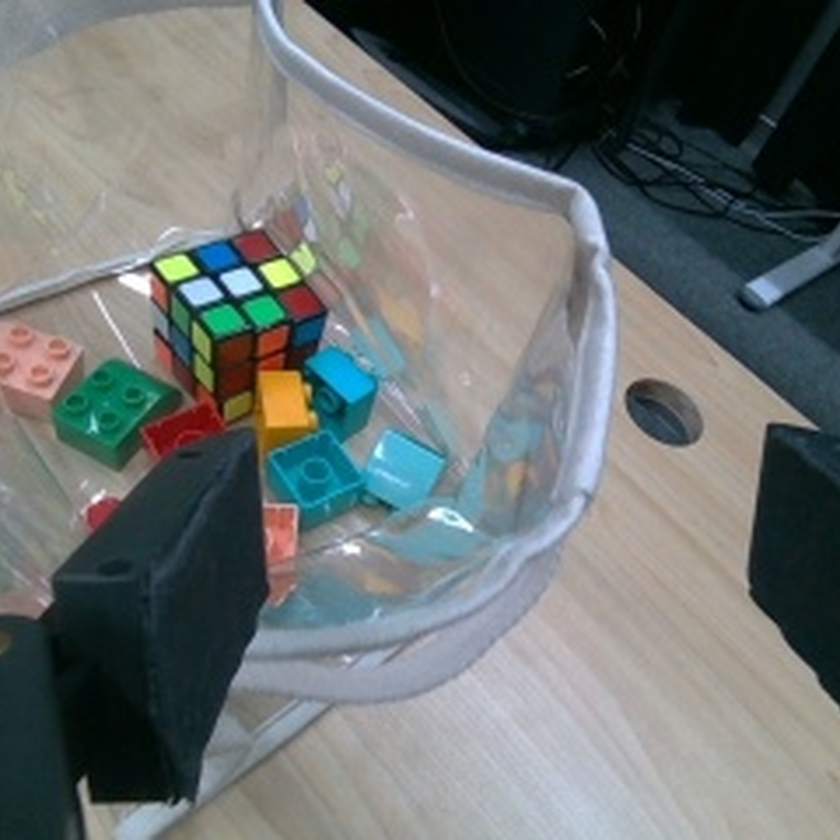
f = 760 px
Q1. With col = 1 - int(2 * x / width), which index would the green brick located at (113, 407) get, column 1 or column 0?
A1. Column 1

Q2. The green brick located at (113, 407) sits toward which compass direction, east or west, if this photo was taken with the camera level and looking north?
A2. West

